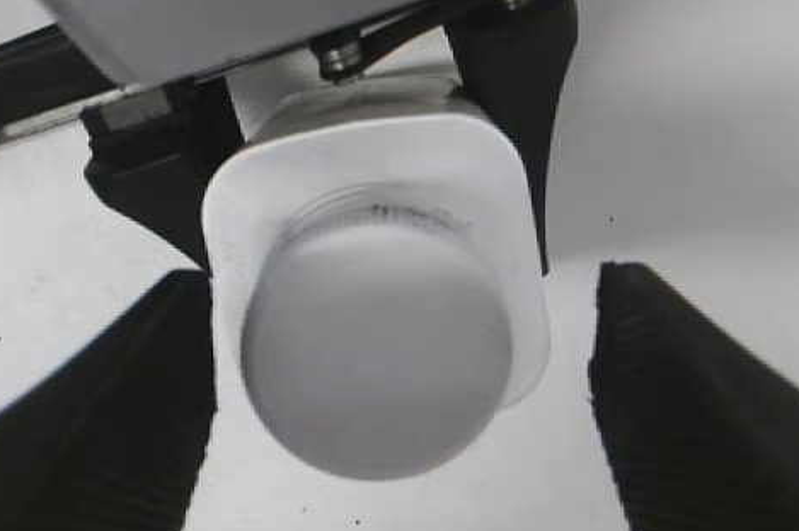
Relative to the jaws, the side-to-side position of the cap at (380, 366) is 0.4cm left.
The cap at (380, 366) appears at a camera distance of 11.9cm.
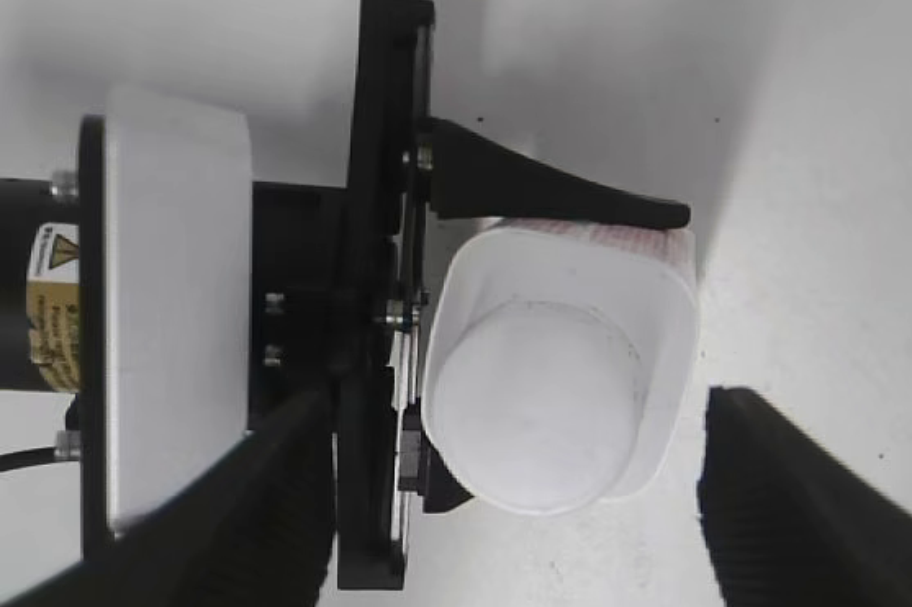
Relative to the jaws, the side-to-side position of the round flat cap at (541, 386) is 0.4cm right.
The round flat cap at (541, 386) appears at a camera distance of 14.6cm.
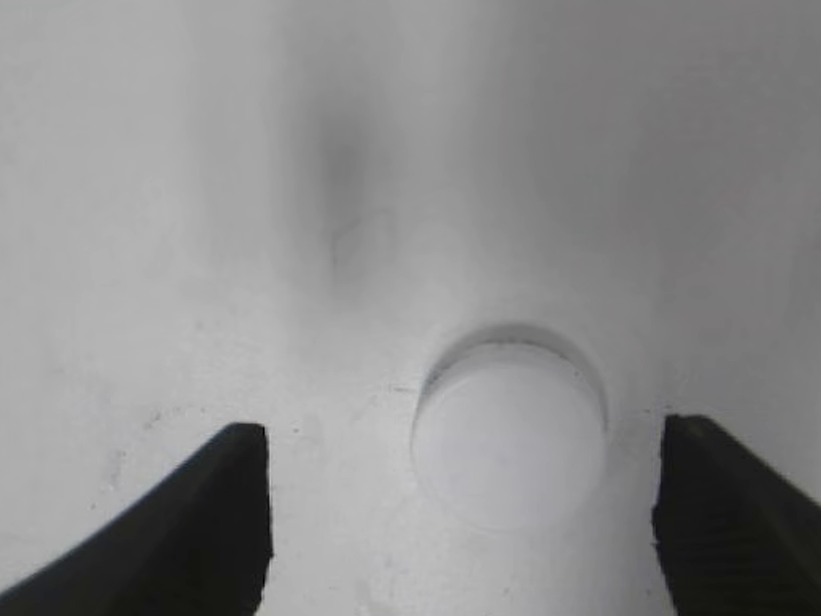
Relative to the jaws, the side-to-side position of the cap at (510, 427) is 1.0cm right.
The cap at (510, 427) appears at a camera distance of 16.3cm.
